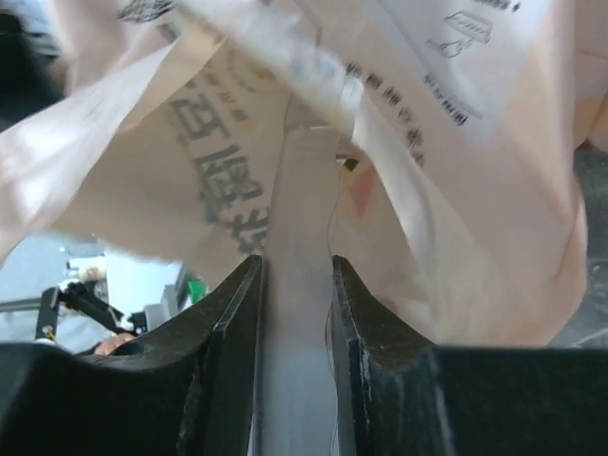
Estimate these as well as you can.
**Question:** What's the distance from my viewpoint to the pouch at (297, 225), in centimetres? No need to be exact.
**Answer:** It's 16 centimetres away.

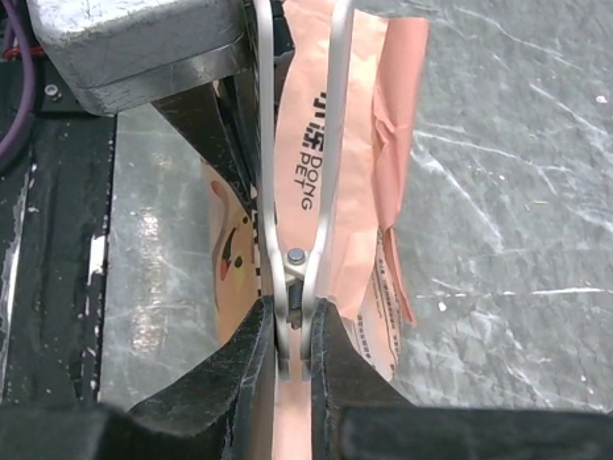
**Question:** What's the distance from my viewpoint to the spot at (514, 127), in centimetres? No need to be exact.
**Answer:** It's 46 centimetres away.

